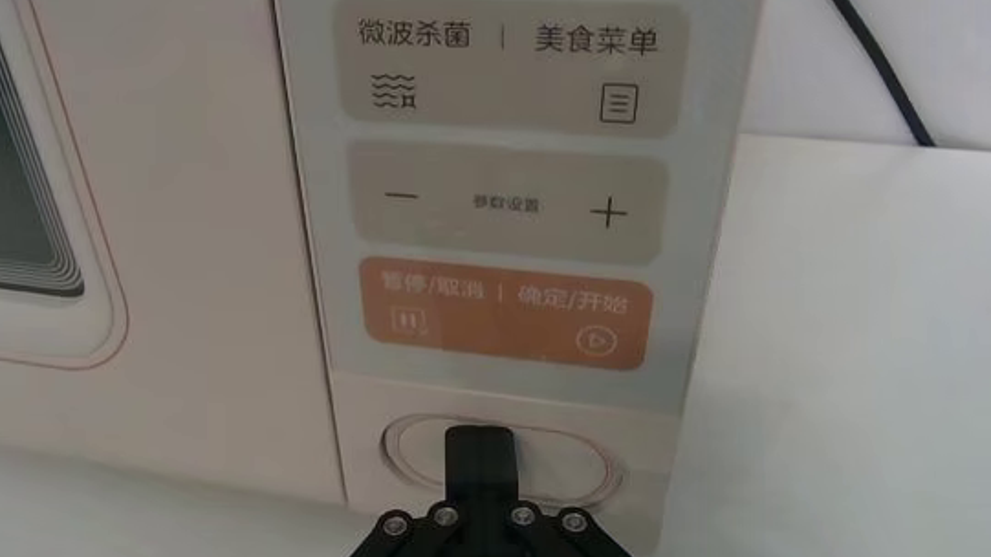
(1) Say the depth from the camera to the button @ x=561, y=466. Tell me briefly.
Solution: Looks like 17.1cm.
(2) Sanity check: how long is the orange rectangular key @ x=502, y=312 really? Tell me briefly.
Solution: Around 6.0cm long.
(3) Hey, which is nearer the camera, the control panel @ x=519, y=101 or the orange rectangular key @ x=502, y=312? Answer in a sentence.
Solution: The control panel is closer to the camera.
